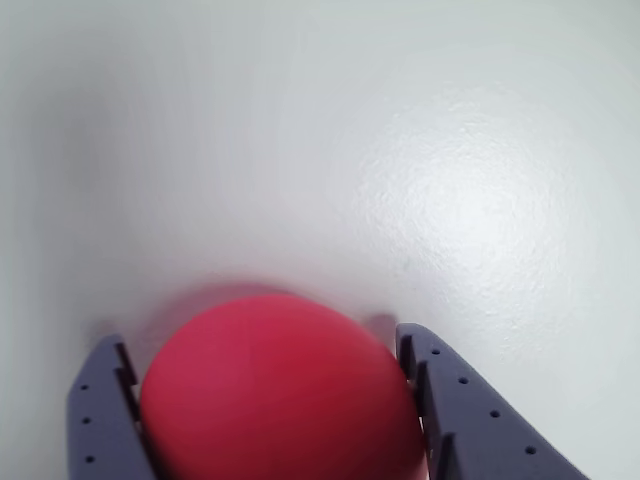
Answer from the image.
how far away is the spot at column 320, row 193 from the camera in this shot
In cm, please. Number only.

13.3

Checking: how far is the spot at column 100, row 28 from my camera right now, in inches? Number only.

4.9

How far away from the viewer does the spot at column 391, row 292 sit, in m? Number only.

0.134

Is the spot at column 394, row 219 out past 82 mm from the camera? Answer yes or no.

yes

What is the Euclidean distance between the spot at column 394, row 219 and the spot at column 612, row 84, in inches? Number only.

2.9

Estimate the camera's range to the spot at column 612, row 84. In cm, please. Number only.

13.3

